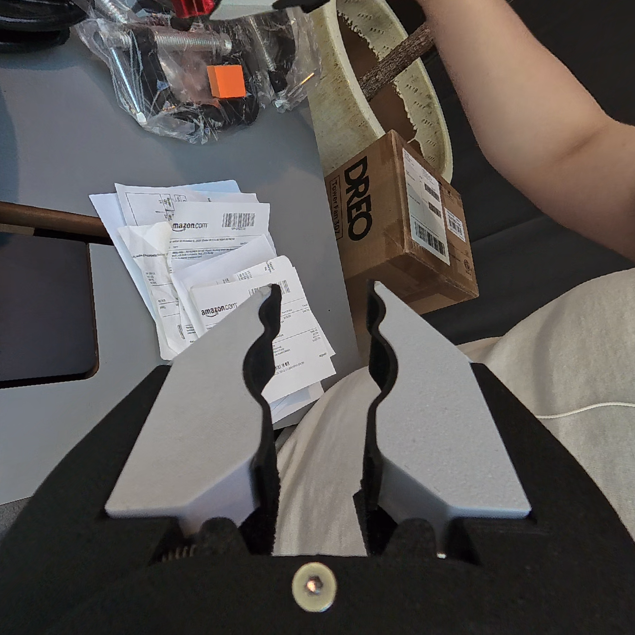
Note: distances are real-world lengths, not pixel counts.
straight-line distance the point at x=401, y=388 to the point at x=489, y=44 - 41cm
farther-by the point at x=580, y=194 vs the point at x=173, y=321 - 10cm
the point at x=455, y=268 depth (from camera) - 57cm
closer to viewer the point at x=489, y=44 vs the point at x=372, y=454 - The point at x=372, y=454
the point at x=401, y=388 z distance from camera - 9cm
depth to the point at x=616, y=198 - 35cm
